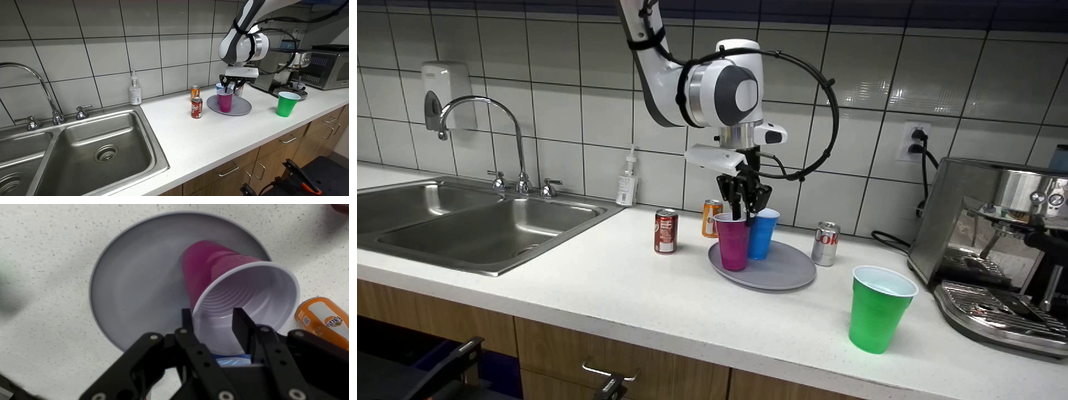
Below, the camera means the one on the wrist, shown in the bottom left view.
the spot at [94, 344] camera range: 0.346m
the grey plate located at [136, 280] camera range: 0.276m
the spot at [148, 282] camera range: 0.278m
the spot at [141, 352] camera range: 0.104m
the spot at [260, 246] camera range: 0.241m
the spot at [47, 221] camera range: 0.233m
